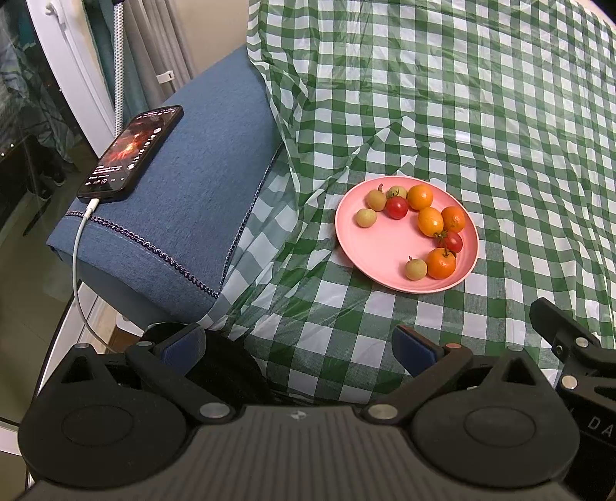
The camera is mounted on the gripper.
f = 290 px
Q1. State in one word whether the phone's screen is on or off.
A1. On

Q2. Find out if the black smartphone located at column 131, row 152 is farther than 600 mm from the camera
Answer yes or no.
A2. No

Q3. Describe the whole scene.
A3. A pink plate holding small round fruits or tomatoes in orange, red and greenish-brown sits on a green and white checkered cloth. To the left, a phone with a white cable plugged in rests on a blue fabric-covered surface with decorative stitching, near a window or glass door. Dark gripper parts fill the bottom of the view.

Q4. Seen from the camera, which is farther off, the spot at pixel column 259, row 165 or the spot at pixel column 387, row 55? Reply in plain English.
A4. The spot at pixel column 387, row 55 is further.

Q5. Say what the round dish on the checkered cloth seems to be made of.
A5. The round dish seems to be made of plastic.

